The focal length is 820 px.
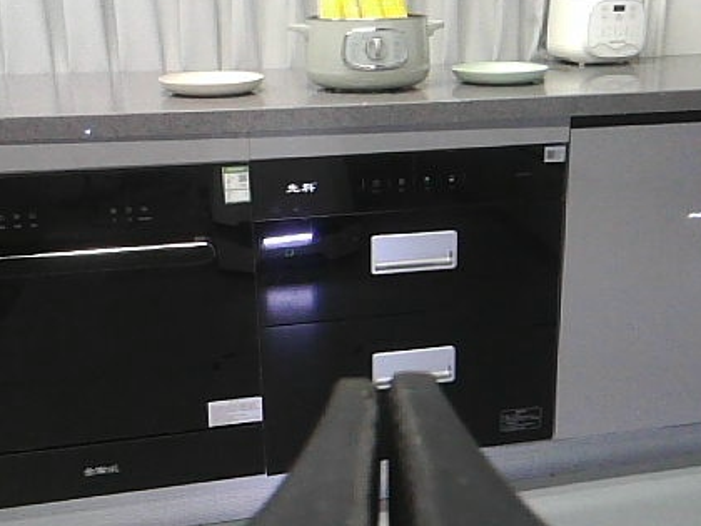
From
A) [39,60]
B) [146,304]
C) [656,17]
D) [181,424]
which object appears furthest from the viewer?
[656,17]

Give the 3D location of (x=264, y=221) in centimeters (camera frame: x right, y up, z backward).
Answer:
(-14.9, 7.3, -144.9)

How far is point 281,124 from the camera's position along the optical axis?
140.0cm

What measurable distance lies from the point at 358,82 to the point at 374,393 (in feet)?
5.063

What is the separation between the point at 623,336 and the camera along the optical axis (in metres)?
1.644

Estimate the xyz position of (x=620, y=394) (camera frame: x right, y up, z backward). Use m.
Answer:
(0.549, -0.269, -1.691)

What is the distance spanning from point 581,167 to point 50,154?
3.008ft

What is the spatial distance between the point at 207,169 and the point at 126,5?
2.339ft

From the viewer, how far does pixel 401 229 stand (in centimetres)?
149.0

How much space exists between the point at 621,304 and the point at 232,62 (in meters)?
1.068

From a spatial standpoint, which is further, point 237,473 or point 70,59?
point 70,59

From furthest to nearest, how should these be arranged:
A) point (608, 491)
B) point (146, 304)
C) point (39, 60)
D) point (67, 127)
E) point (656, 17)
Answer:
1. point (656, 17)
2. point (39, 60)
3. point (608, 491)
4. point (146, 304)
5. point (67, 127)

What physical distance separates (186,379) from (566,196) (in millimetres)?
774

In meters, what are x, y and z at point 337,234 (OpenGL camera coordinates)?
(-0.022, 0.050, -1.474)

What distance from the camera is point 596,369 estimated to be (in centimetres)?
166.2

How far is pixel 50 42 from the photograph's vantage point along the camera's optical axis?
6.192ft

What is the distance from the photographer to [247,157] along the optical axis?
140.6 cm

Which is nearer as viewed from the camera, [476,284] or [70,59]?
[476,284]

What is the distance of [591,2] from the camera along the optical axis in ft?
5.978

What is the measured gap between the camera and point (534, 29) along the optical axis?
6.645 ft

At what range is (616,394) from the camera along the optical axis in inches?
66.55

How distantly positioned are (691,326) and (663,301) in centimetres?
9.2

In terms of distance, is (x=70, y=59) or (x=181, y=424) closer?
(x=181, y=424)
